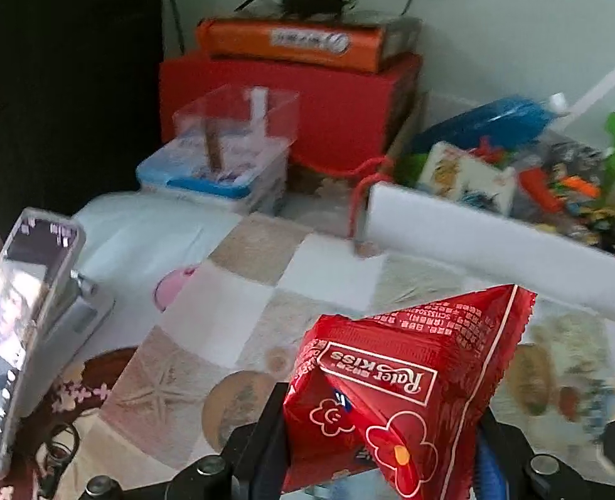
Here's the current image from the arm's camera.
Comparing how far point <455, 257> and the grey stand located at <73, 332> are from the camera, the nearer is the grey stand located at <73, 332>.
The distance between the camera and point <243, 270> comes out to 27 cm.
The range from the camera to point <462, 174> is 38 cm.
Point <573, 419> has a depth from the camera of 18 cm.
In this photo, of point <438, 276> and point <351, 430>, the one closer to the camera is point <351, 430>.
The z-distance from the camera to point <182, 255> is 29 cm.
distance from point <351, 430> to the grey stand located at <73, 332> is roughly 22 cm
